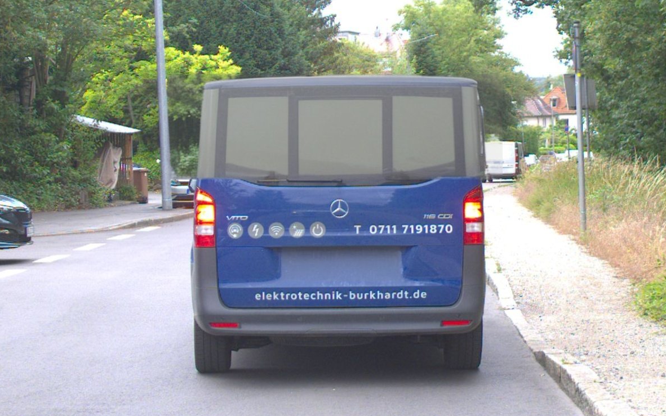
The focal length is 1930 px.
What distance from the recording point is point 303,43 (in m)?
68.6

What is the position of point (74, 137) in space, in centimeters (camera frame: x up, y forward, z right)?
(151, 4165, -559)

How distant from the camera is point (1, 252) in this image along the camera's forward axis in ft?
80.2

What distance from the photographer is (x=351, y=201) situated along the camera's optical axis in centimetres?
1161

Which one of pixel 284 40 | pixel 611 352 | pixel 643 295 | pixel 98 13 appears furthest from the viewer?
pixel 284 40

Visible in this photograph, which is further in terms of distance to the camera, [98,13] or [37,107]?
[37,107]

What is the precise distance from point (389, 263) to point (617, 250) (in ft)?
37.8

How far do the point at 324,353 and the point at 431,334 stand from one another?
669mm

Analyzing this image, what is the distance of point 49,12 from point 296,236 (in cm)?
2653

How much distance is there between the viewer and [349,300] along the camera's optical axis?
38.1ft

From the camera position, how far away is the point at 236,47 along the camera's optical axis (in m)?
67.0

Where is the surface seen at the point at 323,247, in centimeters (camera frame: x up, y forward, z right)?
(-23, 1160, -5)

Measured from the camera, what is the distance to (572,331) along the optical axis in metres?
15.5

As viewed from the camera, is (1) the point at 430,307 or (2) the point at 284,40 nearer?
(1) the point at 430,307

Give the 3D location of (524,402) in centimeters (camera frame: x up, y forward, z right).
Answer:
(-112, 1127, 112)

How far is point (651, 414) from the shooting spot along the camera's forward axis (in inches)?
394

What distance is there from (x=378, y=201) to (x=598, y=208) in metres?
16.7

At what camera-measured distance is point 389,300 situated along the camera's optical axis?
11624mm

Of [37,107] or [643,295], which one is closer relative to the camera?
[643,295]

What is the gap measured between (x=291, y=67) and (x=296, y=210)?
5577 centimetres

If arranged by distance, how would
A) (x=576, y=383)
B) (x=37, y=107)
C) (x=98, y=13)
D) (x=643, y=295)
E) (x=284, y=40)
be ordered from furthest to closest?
(x=284, y=40) → (x=37, y=107) → (x=98, y=13) → (x=643, y=295) → (x=576, y=383)

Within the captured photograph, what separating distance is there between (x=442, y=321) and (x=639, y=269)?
29.8 feet

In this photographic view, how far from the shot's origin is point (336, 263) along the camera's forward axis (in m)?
11.8
